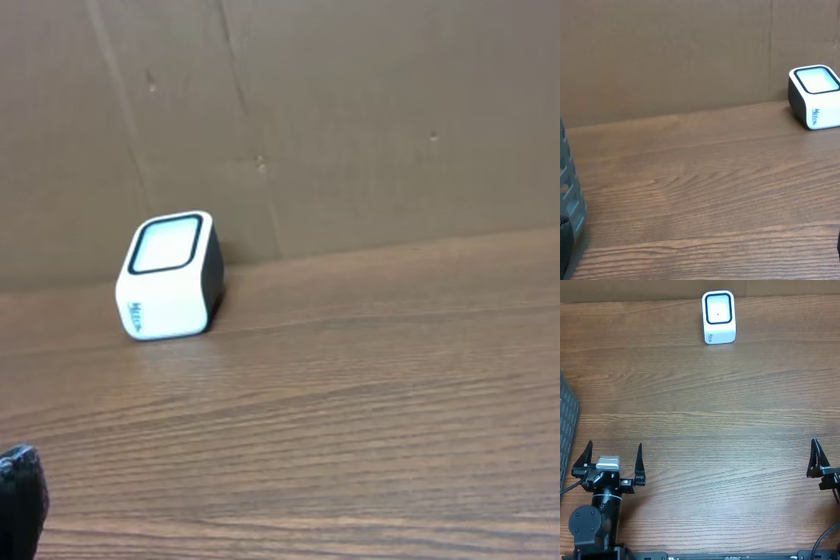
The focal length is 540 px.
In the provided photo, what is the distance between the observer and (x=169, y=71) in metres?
0.59

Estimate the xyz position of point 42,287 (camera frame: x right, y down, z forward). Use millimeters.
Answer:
(-330, 10, 760)

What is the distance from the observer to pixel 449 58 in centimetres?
52.7

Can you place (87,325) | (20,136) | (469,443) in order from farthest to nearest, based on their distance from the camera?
1. (20,136)
2. (87,325)
3. (469,443)

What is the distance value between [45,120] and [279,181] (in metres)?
0.29

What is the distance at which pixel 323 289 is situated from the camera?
1.842ft

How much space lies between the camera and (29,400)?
0.50 metres

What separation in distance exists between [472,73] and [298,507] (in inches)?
17.35

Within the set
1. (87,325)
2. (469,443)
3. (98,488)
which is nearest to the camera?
(469,443)

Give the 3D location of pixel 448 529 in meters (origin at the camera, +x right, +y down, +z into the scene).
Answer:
(0.090, 0.133, 0.282)

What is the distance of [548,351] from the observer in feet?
1.28

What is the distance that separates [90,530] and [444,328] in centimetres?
30.2

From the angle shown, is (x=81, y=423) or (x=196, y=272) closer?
(x=81, y=423)

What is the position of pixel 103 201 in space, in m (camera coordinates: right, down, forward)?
(-0.221, -0.099, 0.683)

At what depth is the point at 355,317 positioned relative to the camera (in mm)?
499

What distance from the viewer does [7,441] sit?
1.462ft

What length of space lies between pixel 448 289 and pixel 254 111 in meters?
0.28

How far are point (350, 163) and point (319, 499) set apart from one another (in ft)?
1.26

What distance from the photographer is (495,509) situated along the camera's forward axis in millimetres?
286

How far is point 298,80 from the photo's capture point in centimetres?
56.8

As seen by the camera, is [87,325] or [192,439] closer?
[192,439]

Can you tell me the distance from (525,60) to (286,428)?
419 mm

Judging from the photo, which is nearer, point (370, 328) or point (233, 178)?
point (370, 328)
